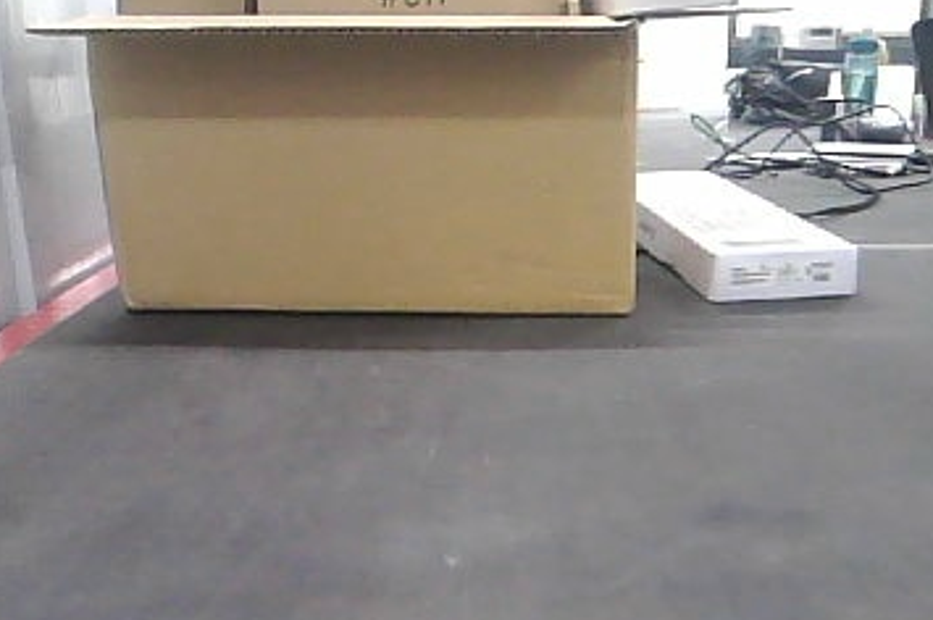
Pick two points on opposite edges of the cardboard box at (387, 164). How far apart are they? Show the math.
Real size ≈ 44.2 cm
Opposite edges: (103, 164), (634, 164)
Size in pixels = 634 - 103 = 531 px
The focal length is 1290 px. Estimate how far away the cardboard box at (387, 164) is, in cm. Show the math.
Distance from the camera = focal length · real size / size in pixels = 1290 · 44.2 / 531 = 107.4 cm
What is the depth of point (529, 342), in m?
1.052
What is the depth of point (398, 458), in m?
0.781
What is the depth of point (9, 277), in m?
1.189
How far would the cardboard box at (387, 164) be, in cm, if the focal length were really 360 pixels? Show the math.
Distance from the camera = focal length · real size / size in pixels = 360 · 44.2 / 531 = 30.0 cm
